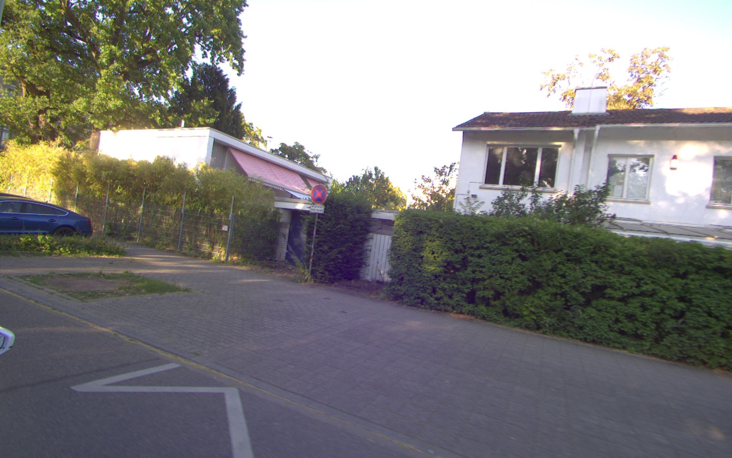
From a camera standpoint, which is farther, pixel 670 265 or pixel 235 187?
pixel 235 187

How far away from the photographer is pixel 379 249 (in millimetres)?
13475

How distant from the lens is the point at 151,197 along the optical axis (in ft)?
51.6

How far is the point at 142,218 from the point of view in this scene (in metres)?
15.6

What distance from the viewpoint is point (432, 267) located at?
9403mm

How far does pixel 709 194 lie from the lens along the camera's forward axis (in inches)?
456

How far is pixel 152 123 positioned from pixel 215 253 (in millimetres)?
19026

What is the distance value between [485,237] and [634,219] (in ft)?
21.7

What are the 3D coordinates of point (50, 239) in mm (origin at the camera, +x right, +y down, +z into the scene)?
(-8753, 16, 10372)

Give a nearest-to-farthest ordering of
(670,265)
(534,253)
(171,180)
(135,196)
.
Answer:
(670,265) → (534,253) → (171,180) → (135,196)

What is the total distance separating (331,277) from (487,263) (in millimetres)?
4915

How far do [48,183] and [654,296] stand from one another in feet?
83.0

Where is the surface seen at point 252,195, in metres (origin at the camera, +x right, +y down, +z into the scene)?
(-4.44, -1.62, 14.50)

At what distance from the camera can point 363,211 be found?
12.8 meters

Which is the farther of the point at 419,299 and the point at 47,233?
the point at 47,233

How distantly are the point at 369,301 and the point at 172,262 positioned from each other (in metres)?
6.85

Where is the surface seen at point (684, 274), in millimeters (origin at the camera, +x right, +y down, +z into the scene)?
(6473, 684, 7675)

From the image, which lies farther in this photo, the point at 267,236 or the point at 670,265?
the point at 267,236

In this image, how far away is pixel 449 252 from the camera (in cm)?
1035

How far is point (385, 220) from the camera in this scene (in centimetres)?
1343

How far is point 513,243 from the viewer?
8623mm

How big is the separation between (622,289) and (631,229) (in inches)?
84.7

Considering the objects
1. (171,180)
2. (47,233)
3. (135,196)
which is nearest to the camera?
(47,233)
